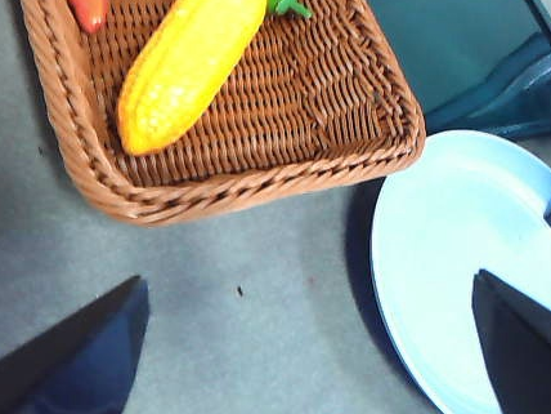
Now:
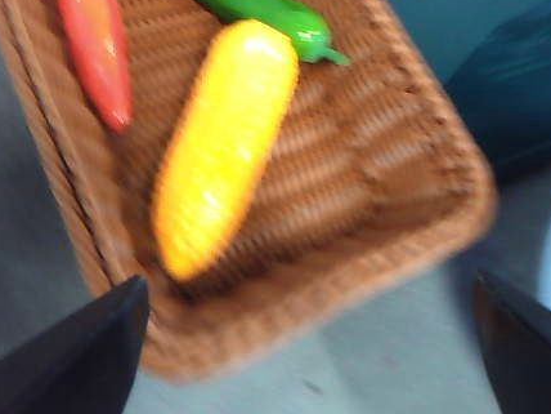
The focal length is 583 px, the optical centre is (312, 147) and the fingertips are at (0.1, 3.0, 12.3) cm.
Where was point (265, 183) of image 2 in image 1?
[222, 107]
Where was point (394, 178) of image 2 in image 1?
[337, 122]
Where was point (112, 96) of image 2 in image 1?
[92, 1]
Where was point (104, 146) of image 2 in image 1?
[79, 43]
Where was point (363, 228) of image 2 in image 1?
[303, 160]
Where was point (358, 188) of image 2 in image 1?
[303, 128]
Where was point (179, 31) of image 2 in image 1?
out of view
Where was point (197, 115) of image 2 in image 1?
[175, 22]
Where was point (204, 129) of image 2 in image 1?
[179, 33]
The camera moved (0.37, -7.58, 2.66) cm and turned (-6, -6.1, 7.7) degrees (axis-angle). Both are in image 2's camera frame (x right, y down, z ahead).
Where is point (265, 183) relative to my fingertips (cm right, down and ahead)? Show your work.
In image 1: (222, 107)
Lens distortion: small
With the camera's turn undone = (222, 107) rotated by (6, 6.1, -7.7) degrees = (275, 54)
Disparity in y = 54 − 183 = -129 px
Pixels from centre = 54 − 147 = -93 px
Depth = (focal length × move down − pixels from centre × move ahead) ÷ disparity = (583 × (-7.58) − (-93) × 2.66) ÷ (-129) = (-4419.14 − (-247.38)) ÷ (-129) = -4171.76 ÷ (-129) = 32.3 cm
Right of the camera = (x − centre x) × depth ÷ focal length = (265 − 312) × 32.3 ÷ 583 = -2.6 cm
Down from the camera = (y − centre y) × depth ÷ focal length = (183 − 147) × 32.3 ÷ 583 = 2.0 cm
Offset = (right, down, depth) − fingertips = (-2.6, 2.0, 32.3) − (0.1, 3.0, 12.3) = (-2.7, -1.0, 20.0) cm
Between the fingers? no
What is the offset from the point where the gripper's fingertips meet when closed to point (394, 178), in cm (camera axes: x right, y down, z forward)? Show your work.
In image 1: (337, 122)
Lens distortion: small
With the camera's turn undone = (337, 122) rotated by (6, 6.1, -7.7) degrees = (392, 52)
Disparity in y = 52 − 178 = -126 px
Pixels from centre = 52 − 147 = -95 px
Depth = (focal length × move down − pixels from centre × move ahead) ÷ disparity = (583 × (-7.58) − (-95) × 2.66) ÷ (-126) = (-4419.14 − (-252.7)) ÷ (-126) = -4166.44 ÷ (-126) = 33.1 cm
Right of the camera = (x − centre x) × depth ÷ focal length = (394 − 312) × 33.1 ÷ 583 = 4.7 cm
Down from the camera = (y − centre y) × depth ÷ focal length = (178 − 147) × 33.1 ÷ 583 = 1.8 cm
Offset = (right, down, depth) − fingertips = (4.7, 1.8, 33.1) − (0.1, 3.0, 12.3) = (4.6, -1.2, 20.8) cm
Between the fingers? no
